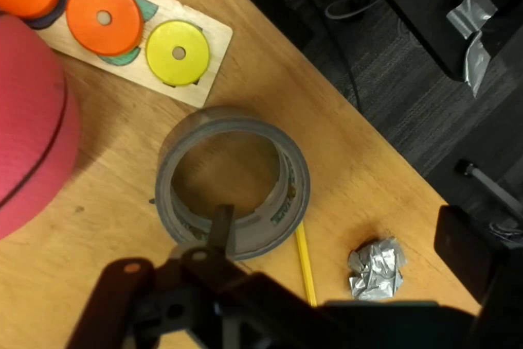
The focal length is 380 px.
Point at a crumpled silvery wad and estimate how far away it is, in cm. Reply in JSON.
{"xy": [376, 269], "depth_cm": 29.6}
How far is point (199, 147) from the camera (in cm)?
25.6
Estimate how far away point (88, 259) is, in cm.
25.9
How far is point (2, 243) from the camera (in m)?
0.24
